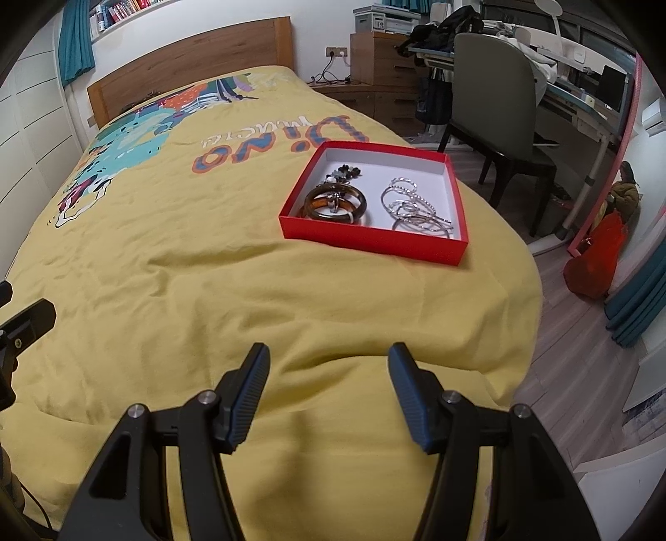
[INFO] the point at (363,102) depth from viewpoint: 144 cm
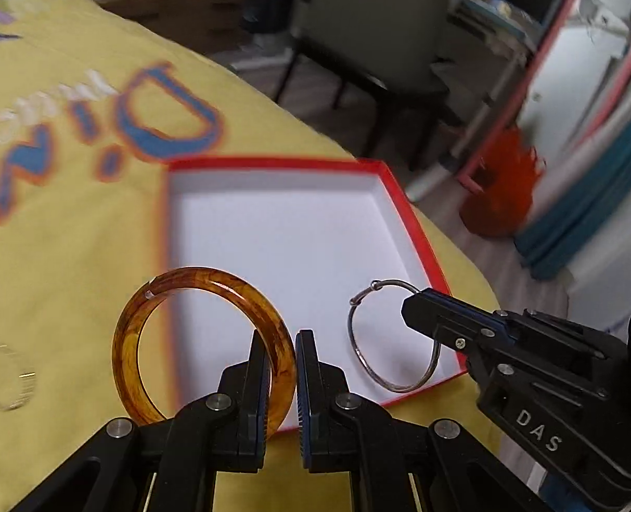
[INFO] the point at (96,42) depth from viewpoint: 40 cm
